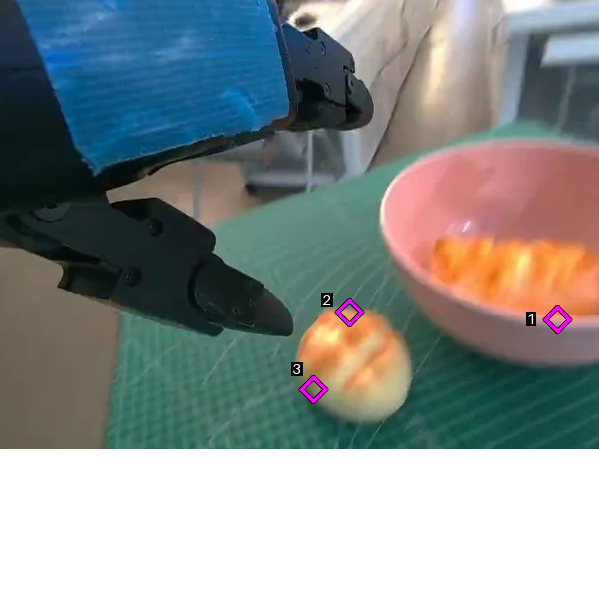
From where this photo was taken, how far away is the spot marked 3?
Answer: 23.5 cm.
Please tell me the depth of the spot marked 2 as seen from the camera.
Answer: 26.3 cm.
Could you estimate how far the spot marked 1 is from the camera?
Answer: 17.7 cm.
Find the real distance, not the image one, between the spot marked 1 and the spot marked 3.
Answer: 14.2 cm.
